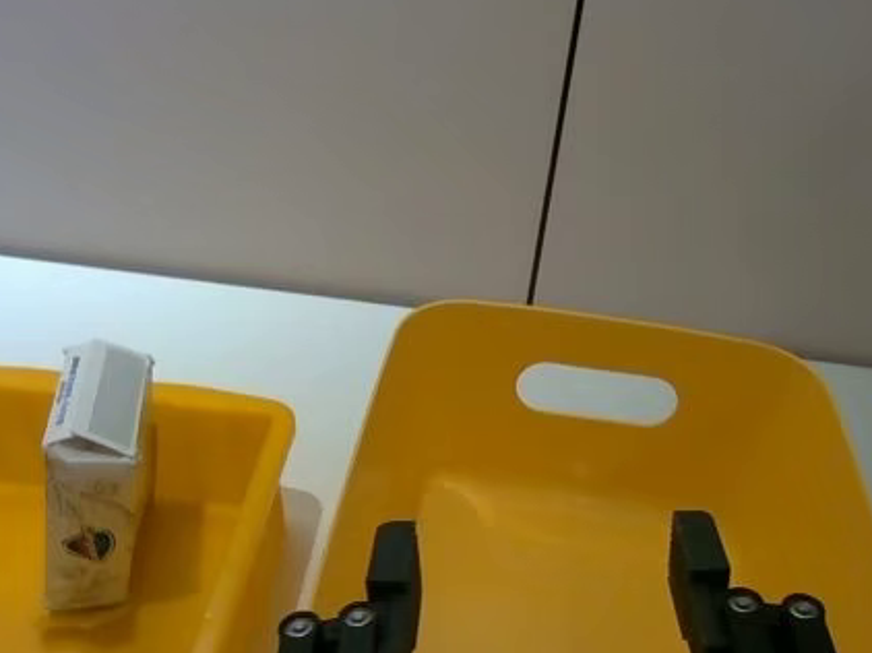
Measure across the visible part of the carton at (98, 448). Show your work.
True size ≈ 11.7 cm
Opposite edges: (98, 341), (98, 606)
Size in the image = 606 - 341 = 265 px
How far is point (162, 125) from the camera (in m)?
0.471
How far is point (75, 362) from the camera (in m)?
0.320
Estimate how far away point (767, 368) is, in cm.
38.3
